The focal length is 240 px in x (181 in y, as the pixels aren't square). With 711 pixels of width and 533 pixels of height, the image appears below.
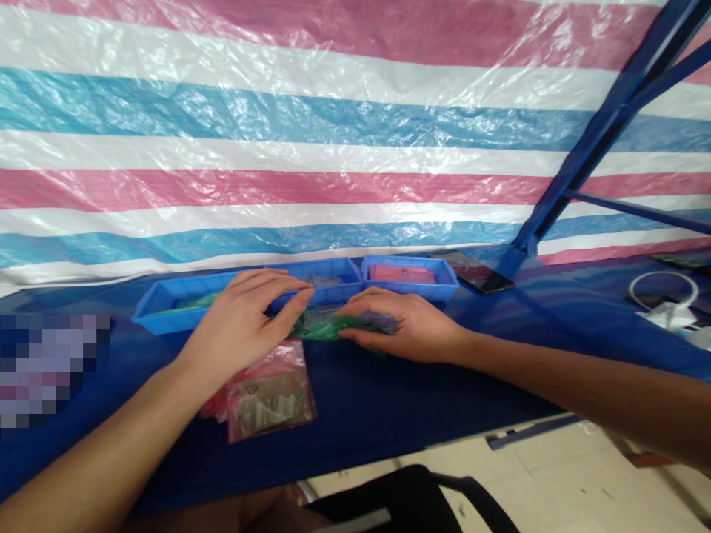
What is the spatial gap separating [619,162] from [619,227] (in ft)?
1.032

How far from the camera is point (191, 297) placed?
0.387 meters

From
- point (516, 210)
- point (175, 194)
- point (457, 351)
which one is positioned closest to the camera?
point (457, 351)

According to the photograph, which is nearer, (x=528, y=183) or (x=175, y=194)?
(x=175, y=194)

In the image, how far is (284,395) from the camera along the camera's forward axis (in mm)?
241

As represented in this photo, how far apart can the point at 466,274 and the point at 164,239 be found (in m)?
0.696

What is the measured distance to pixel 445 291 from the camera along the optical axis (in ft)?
1.222

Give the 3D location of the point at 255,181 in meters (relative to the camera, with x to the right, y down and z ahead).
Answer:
(-0.170, -0.192, 0.414)

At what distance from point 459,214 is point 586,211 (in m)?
0.374

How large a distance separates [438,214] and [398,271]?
223mm

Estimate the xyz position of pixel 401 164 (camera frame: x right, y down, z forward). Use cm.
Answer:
(8.6, -25.4, 45.7)

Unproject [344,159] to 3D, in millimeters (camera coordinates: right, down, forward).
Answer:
(-18, -247, 426)

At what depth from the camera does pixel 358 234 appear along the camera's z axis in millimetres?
533

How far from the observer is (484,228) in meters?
0.571

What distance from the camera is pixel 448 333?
0.239 metres

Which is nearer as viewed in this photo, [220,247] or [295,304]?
[295,304]

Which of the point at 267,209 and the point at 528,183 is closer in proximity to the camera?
the point at 267,209

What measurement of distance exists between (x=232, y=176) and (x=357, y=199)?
0.723 ft

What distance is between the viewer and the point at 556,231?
61.6 cm

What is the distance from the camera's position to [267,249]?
0.488 metres

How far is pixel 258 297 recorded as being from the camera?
233 mm

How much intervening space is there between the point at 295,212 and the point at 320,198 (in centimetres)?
6.0

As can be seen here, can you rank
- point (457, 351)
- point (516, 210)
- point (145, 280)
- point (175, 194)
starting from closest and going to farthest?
1. point (457, 351)
2. point (175, 194)
3. point (145, 280)
4. point (516, 210)
